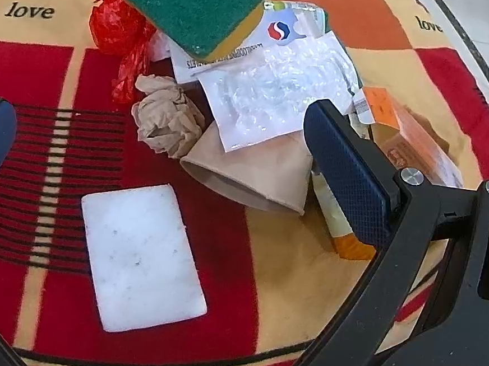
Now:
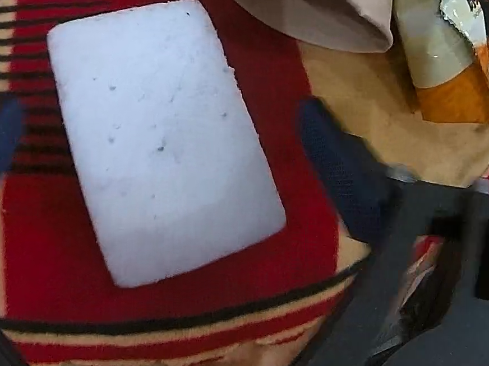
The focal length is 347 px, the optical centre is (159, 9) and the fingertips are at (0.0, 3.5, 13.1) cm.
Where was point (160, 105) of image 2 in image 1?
[139, 244]
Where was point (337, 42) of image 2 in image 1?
[270, 207]
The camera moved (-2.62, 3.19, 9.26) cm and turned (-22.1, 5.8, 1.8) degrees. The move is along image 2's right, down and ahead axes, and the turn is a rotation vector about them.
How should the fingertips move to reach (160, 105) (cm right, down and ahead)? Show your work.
Same point in image 1: (139, 244)
Lens distortion: large, but it mostly cancels out here
With the camera's turn undone = (139, 244) rotated by (22.1, -5.8, -1.8) degrees = (113, 85)
Parallax in x = 113 - 160 = -47 px
Pixels from centre = 113 - 159 = -46 px
Depth = (focal length * move right - pixels from centre * move ahead) / parallax = (347 * (-2.62) - (-46) * 9.26) / (-47) = (-909.14 - (-425.96)) / (-47) = -483.18 / (-47) = 10.3 cm
Right of the camera ≈ 0.0 cm
Down from the camera ≈ 3.0 cm
Offset = (right, down, depth) - fingertips = (0.0, 3.0, 10.3) - (0.0, 3.5, 13.1) = (0.0, -0.5, -2.8) cm
Is that point where the fingertips would close? maybe
